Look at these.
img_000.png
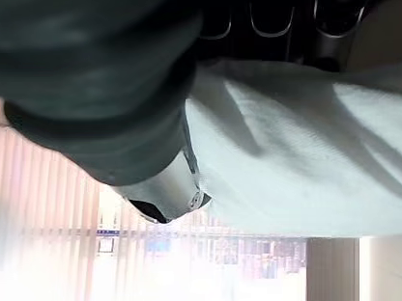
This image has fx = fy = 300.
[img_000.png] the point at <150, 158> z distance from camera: 108 millimetres
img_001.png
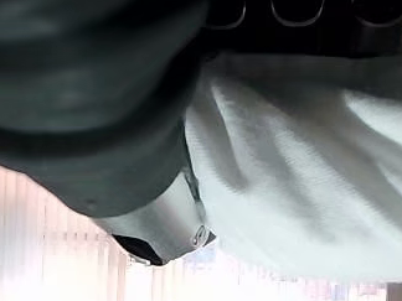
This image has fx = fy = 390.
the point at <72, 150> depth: 92 millimetres
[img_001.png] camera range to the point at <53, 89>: 79 millimetres
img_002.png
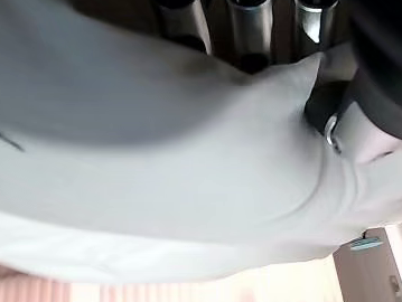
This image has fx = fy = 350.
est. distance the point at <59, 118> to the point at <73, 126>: 5 millimetres
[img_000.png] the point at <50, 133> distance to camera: 92 millimetres
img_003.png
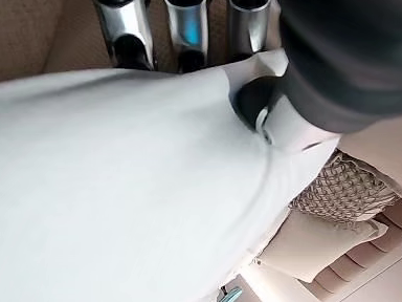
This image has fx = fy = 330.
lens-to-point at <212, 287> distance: 145 millimetres
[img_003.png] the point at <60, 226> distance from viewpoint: 106 millimetres
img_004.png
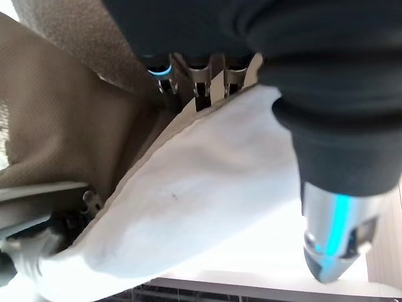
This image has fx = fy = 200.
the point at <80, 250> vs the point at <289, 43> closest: The point at <289, 43>
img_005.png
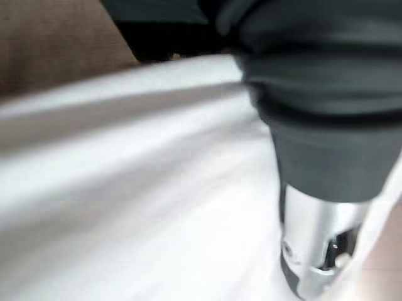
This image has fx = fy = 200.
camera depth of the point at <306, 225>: 168 millimetres
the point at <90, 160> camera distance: 129 millimetres
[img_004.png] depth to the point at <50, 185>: 138 millimetres
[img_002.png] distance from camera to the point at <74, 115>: 126 millimetres
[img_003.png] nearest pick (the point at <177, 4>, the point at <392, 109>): The point at <392, 109>
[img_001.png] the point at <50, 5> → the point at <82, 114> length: 23 millimetres
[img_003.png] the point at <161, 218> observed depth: 123 millimetres
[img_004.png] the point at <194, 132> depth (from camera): 124 millimetres
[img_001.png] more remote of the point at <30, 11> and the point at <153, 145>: The point at <153, 145>
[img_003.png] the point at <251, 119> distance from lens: 130 millimetres
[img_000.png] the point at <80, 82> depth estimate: 77 millimetres
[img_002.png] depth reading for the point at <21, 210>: 141 millimetres
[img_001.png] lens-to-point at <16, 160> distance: 93 millimetres
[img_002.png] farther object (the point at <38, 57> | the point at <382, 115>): The point at <38, 57>
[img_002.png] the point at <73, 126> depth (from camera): 125 millimetres
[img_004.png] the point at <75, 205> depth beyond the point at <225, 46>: 94 millimetres
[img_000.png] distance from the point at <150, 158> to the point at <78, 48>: 46 millimetres
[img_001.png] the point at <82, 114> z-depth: 85 millimetres
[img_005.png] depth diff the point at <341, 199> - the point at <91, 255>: 28 millimetres
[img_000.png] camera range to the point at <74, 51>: 71 millimetres
